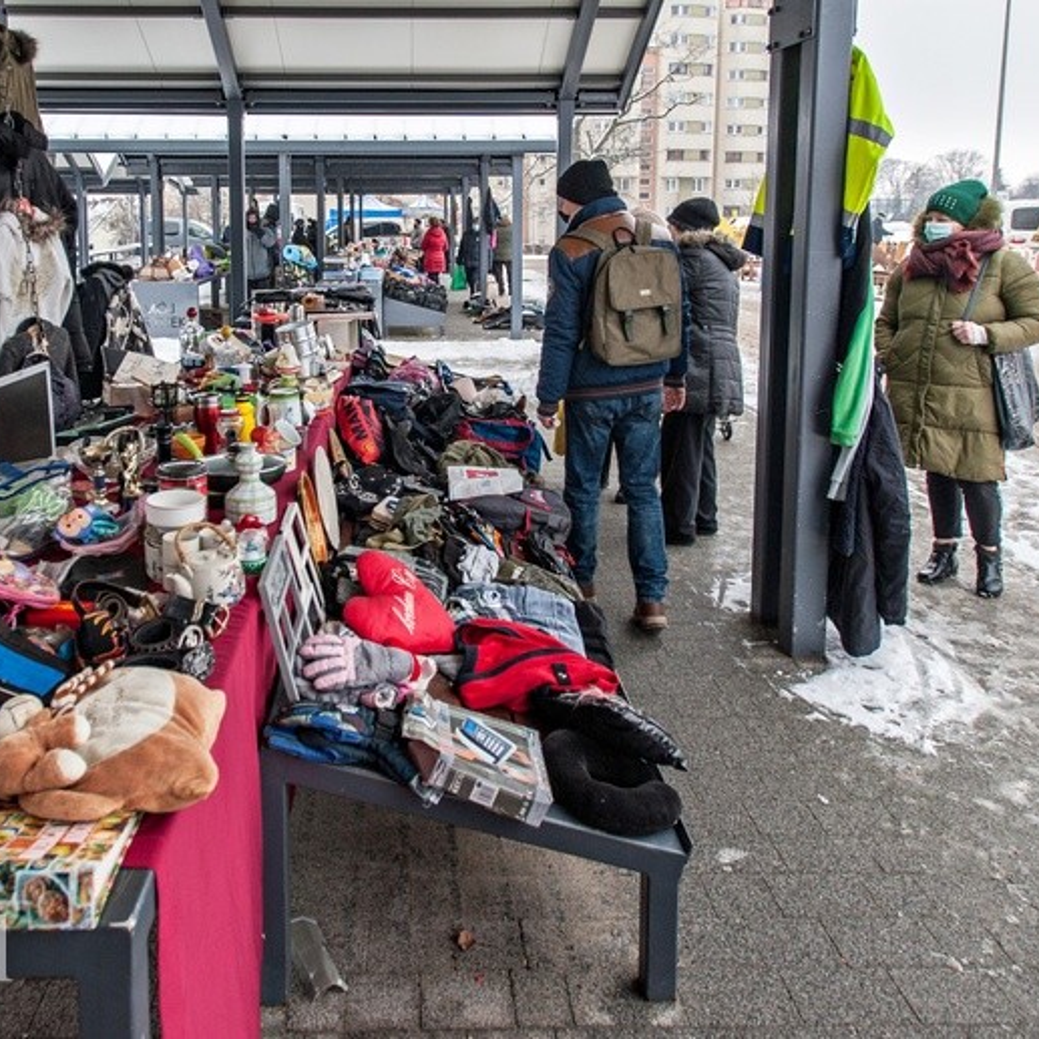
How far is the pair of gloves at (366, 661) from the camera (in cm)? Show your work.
Endpoints: (299, 647), (426, 691)
Real size ≈ 33.2 cm
Apparent size = √((426 - 299)² + (691 - 647)²) = 134 px
Focal length ≈ 1210 px
Distance = focal length × real size / apparent size = 1210 × 33.2 / 134 = 299.8 cm
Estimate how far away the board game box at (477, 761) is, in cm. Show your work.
Endpoints: (401, 733), (550, 785)
Real size ≈ 35.8 cm
Apparent size = √((550 - 401)² + (785 - 733)²) = 158 px
Distance = focal length × real size / apparent size = 1210 × 35.8 / 158 = 274.2 cm
